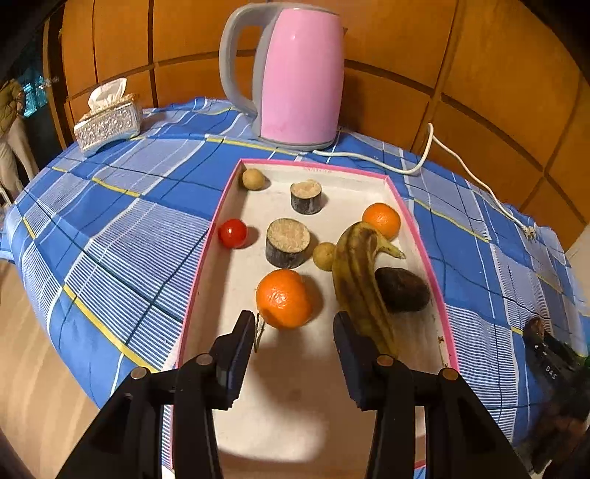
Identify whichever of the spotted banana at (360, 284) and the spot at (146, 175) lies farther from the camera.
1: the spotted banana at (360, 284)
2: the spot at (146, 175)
2
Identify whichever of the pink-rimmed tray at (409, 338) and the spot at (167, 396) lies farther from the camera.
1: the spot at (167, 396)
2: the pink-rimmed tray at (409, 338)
2
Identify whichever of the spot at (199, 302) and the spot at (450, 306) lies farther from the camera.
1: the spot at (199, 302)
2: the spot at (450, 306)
2
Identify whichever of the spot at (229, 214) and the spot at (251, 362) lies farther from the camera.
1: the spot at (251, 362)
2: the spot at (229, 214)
2
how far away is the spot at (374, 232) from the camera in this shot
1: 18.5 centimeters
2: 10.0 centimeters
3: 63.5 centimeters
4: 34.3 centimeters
1
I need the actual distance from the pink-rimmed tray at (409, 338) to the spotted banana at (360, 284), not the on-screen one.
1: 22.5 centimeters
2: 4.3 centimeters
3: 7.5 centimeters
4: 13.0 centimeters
3
